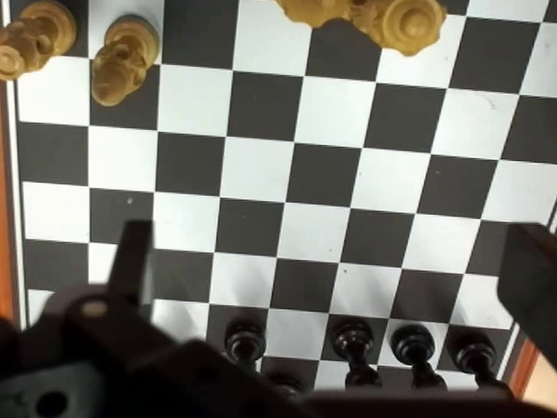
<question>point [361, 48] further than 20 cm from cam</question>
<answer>Yes</answer>
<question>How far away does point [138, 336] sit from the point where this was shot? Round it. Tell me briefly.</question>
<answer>11 cm.</answer>
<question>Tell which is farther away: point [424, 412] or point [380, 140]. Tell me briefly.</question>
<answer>Point [380, 140] is further away.</answer>
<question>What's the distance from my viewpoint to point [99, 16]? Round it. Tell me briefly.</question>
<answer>About 33 cm.</answer>
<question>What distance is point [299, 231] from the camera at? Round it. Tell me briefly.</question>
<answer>The camera is 40 cm from point [299, 231].</answer>
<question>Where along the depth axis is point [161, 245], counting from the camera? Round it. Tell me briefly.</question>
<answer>The camera is 39 cm from point [161, 245].</answer>
